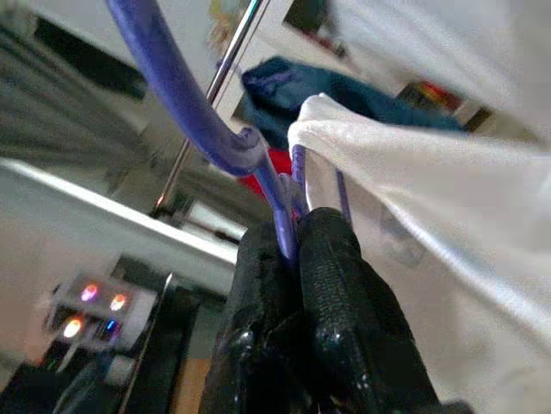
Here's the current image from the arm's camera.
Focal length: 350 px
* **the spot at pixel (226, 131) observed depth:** 0.061 m.
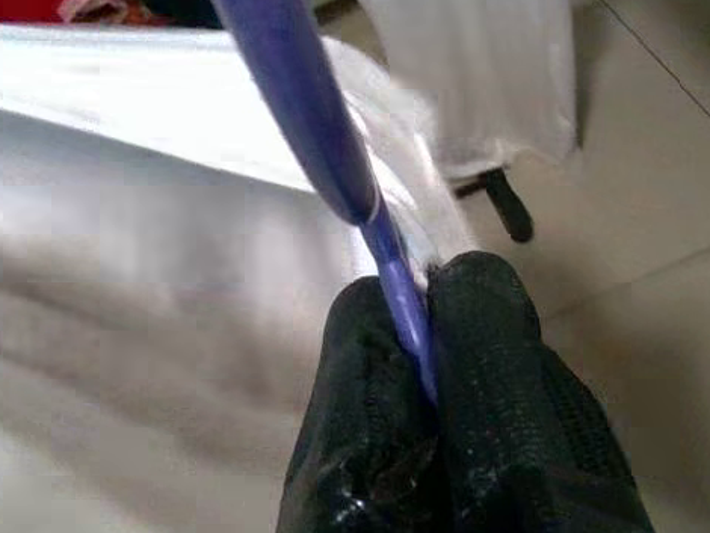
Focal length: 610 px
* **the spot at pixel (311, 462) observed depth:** 0.064 m.
